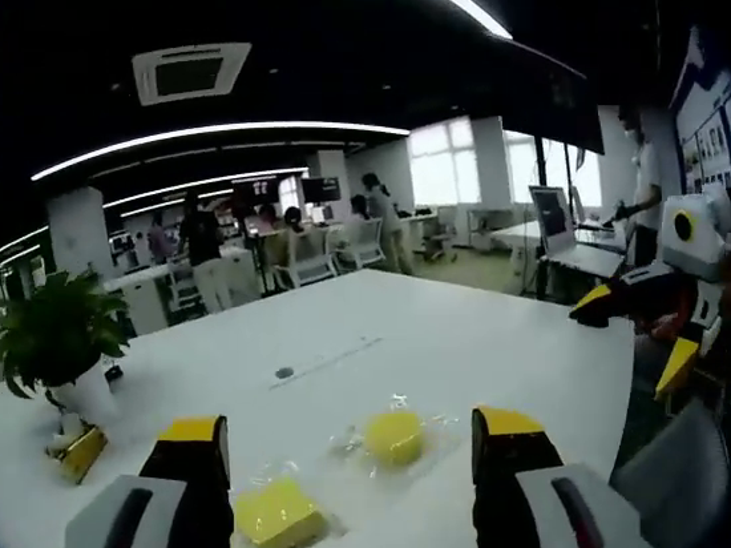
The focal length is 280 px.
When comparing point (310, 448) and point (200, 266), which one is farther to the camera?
point (200, 266)

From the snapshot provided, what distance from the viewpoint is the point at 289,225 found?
2.824 metres

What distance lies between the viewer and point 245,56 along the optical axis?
164.3 centimetres

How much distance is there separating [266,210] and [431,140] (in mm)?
3825

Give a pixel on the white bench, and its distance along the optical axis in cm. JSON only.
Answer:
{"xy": [476, 353], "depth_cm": 54.9}

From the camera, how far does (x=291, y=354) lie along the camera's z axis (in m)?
0.636

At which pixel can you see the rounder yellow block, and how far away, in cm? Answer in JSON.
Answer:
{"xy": [392, 436], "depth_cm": 31.7}

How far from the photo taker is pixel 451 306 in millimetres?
817

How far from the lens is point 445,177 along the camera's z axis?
5.343 metres

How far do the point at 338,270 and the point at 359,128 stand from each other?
3.157 m

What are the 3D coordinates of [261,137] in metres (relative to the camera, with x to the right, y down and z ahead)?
(-1.990, -2.689, 4.786)

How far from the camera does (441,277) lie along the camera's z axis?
12.415 feet

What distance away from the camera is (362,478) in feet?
0.950

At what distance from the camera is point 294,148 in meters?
6.003

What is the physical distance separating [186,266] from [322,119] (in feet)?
10.416

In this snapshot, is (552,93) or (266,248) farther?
(266,248)

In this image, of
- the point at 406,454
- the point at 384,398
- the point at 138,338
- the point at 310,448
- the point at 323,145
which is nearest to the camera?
the point at 406,454

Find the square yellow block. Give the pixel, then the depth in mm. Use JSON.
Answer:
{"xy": [277, 515], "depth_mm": 199}

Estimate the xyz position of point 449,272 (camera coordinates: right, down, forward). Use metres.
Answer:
(1.238, -0.036, 4.013)

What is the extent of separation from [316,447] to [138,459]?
316 mm
